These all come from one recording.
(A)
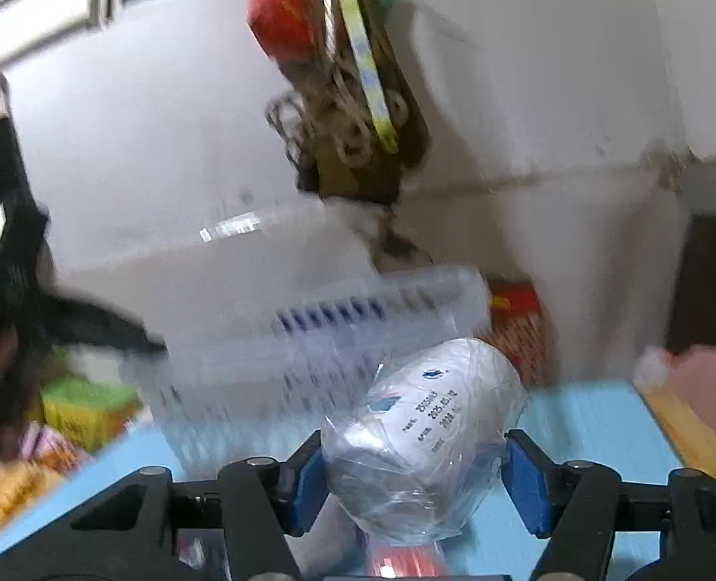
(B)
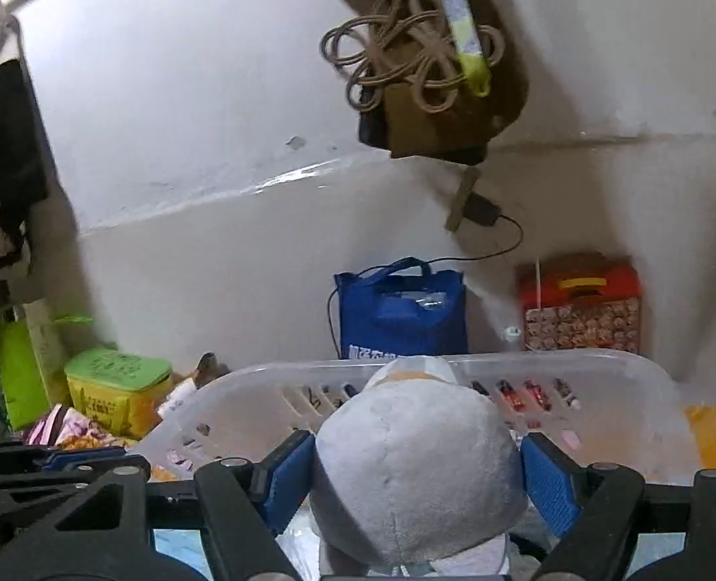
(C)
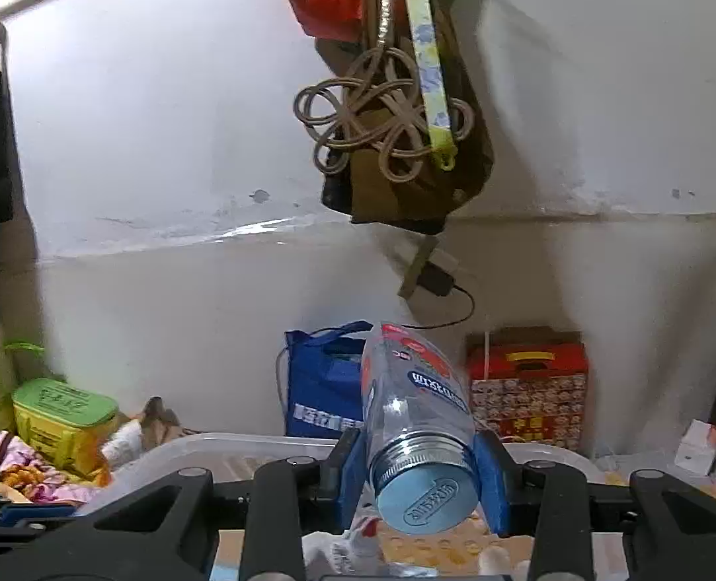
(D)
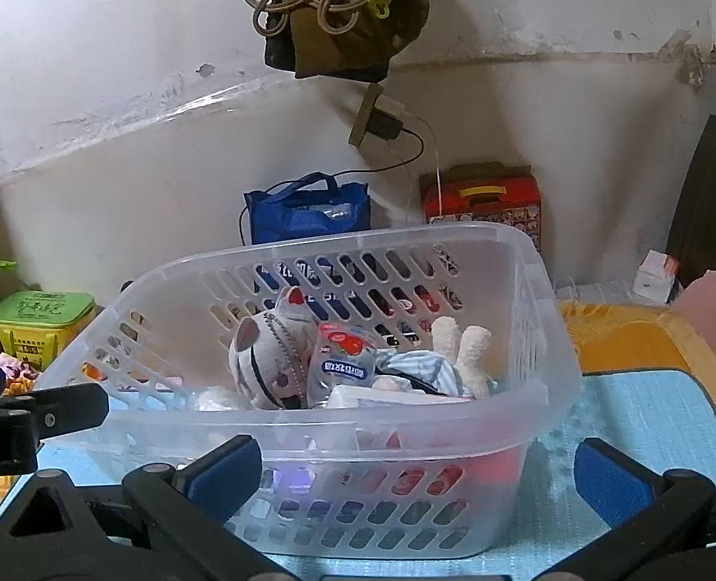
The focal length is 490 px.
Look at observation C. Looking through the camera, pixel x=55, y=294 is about 108.1 centimeters away.
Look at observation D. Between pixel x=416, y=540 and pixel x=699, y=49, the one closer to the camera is pixel x=416, y=540.
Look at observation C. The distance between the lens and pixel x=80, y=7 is 95.9 centimeters.
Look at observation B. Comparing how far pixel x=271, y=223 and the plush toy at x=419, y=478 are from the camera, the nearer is the plush toy at x=419, y=478.
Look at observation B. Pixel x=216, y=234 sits 106.9 centimeters from the camera.
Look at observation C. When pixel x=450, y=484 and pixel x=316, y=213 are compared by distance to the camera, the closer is pixel x=450, y=484.
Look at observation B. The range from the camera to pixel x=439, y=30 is 66.6 centimeters.
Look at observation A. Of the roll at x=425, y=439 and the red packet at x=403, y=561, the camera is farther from the red packet.
